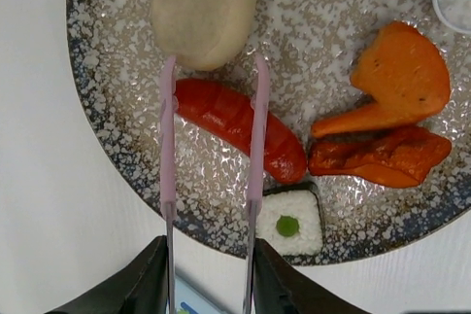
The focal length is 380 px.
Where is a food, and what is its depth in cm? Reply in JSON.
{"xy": [202, 0], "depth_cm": 18.4}
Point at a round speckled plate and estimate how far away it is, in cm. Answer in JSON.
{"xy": [320, 10], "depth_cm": 20.2}
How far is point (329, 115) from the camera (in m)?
0.222
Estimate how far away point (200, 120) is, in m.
0.220
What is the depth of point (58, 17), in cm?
24.5
